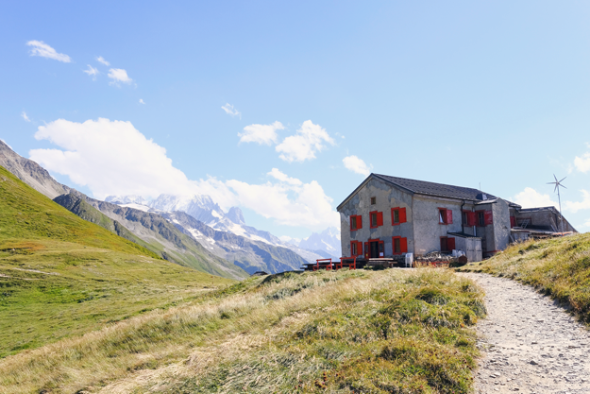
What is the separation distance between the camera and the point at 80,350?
1570 cm

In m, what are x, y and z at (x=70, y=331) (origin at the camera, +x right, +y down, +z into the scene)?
(-14.88, 8.91, 23.29)

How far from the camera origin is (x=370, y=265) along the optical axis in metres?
31.4

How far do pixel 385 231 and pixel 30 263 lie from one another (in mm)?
47076

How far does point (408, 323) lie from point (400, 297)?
88.0 inches

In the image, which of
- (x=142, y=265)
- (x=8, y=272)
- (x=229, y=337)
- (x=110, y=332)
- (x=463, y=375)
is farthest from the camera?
(x=142, y=265)

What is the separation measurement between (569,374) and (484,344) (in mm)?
1951

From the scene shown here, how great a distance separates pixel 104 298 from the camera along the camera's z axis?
36.8 meters

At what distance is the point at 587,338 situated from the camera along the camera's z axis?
327 inches

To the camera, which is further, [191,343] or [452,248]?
[452,248]

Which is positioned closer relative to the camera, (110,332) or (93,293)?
(110,332)

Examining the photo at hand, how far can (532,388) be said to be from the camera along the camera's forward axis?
21.4 feet

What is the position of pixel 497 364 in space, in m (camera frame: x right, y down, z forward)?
(4.38, 3.63, 7.58)

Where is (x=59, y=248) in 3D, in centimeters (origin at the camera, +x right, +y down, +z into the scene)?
(-3890, 866, 5828)

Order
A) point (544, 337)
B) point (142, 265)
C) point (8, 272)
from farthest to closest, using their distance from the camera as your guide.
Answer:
point (142, 265)
point (8, 272)
point (544, 337)

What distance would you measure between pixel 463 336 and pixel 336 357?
3.43m

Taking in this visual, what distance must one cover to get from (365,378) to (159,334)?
11650 millimetres

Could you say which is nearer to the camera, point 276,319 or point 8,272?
point 276,319

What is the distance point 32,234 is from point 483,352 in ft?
279

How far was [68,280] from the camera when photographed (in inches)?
1714

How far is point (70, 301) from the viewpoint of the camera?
35953 millimetres

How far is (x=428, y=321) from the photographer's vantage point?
9.74 metres

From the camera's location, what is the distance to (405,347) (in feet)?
26.0
